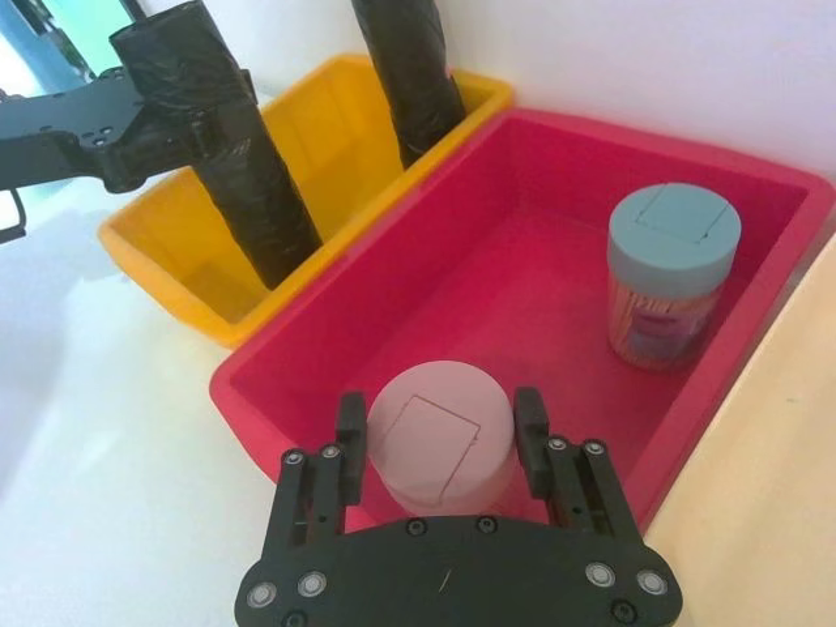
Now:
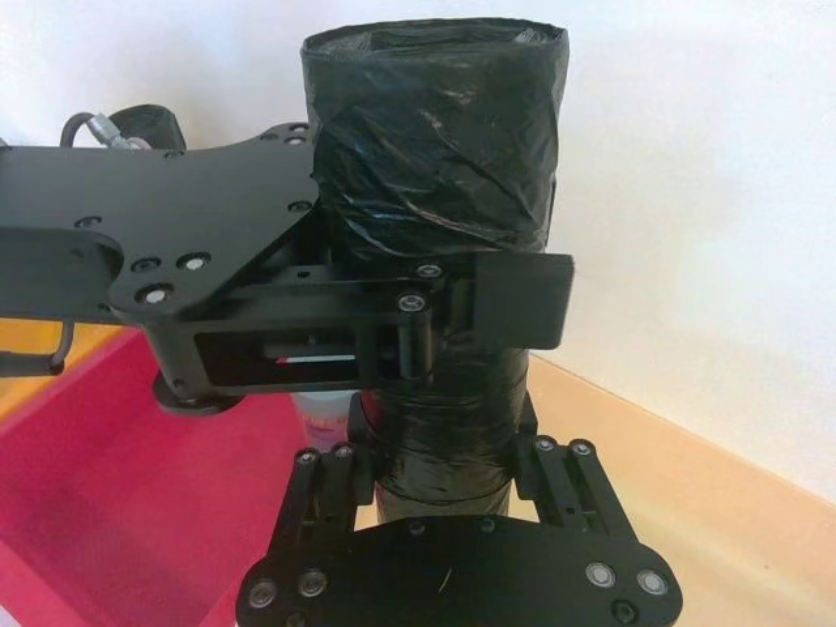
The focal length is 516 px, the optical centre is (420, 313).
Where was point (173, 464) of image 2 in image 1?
hidden
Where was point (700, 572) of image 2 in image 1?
out of view
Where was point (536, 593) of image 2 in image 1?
on the gripper
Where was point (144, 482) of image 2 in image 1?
hidden
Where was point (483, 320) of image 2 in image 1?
moved
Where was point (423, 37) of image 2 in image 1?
moved
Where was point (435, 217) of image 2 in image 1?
moved
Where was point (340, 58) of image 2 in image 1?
on the gripper
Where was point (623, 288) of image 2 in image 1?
out of view
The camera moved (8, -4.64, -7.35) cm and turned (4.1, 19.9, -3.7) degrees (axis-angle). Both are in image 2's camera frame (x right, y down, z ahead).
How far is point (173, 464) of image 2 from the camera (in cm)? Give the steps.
Match in image 1: hidden, so can't triangulate
Estimated depth ≈ 34.4 cm
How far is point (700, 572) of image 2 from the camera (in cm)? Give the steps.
Match in image 1: out of view, so can't triangulate
Estimated depth ≈ 30.1 cm
